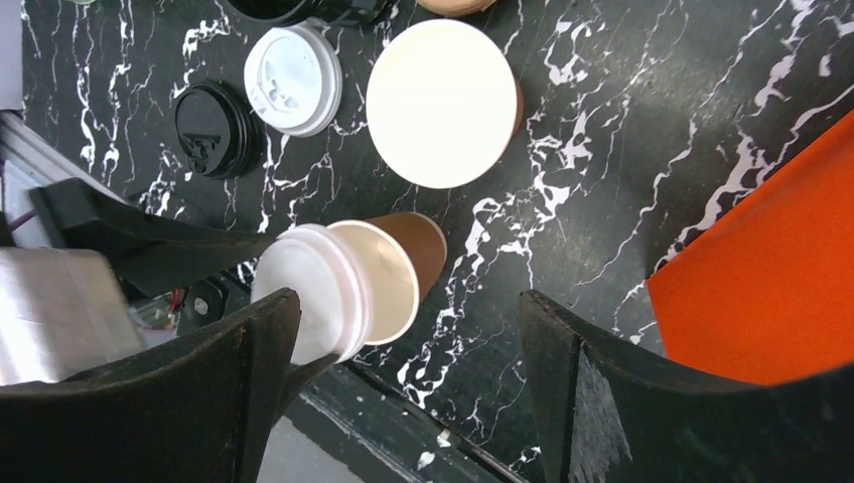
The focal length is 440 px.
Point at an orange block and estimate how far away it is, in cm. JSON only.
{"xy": [751, 294], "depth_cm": 19.4}
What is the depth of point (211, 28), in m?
0.394
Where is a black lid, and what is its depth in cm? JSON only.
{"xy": [215, 126], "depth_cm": 39.5}
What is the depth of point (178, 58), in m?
0.419
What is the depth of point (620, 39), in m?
0.275
